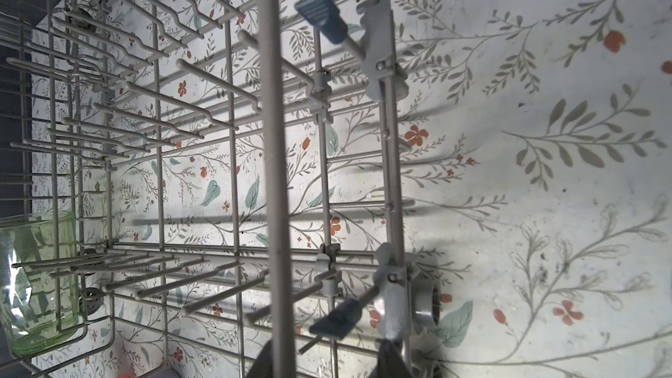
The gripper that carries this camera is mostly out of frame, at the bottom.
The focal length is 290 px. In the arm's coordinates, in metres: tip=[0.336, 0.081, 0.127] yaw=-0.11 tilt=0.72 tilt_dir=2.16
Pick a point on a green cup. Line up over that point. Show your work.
Green cup: pixel (13, 240)
Spot straight below the gripper: (417, 283)
Gap right in the picture ≈ -0.416 m
Gap up in the picture ≈ 0.011 m
Picture right, in the arm's axes = (cos(yaw), sin(yaw)) = (cos(-0.11), sin(-0.11)) = (0.994, -0.110)
Picture up, in the arm's axes = (-sin(yaw), cos(yaw)) = (0.110, 0.994)
Move = gap right × picture right + gap up × picture up = -0.416 × (0.994, -0.110) + 0.011 × (0.110, 0.994) = (-0.412, 0.057) m
Goal = tip + move = (0.336, 0.081) + (-0.412, 0.057) = (-0.076, 0.138) m
Length of the move = √((-0.412)² + 0.057²) = 0.416 m
Already lined up (within 0.02 m)? 0.416 ≥ 0.02, so no
